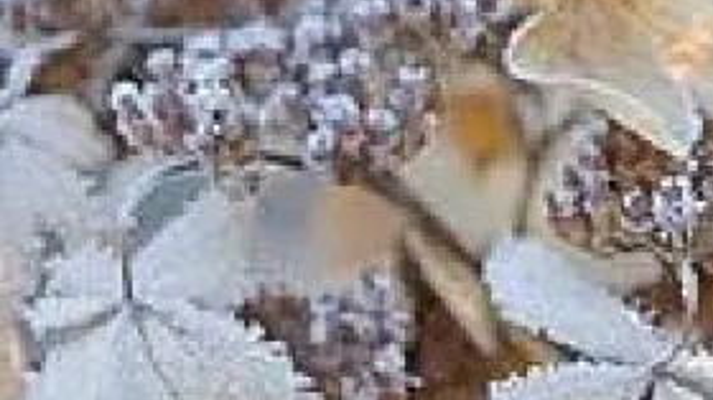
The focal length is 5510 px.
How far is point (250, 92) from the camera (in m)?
0.437
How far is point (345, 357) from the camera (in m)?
0.445
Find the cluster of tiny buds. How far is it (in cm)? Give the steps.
Position in the image: (317, 75)
Edges: (123, 136), (500, 19)
Size in the image = √((500 - 123)² + (136 - 19)²) = 395 px
Actual size ≈ 3.1 cm
Depth = focal length · actual size / size in the image = 5510 · 3.1 / 395 = 43.2 cm
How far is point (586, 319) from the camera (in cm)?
42.9
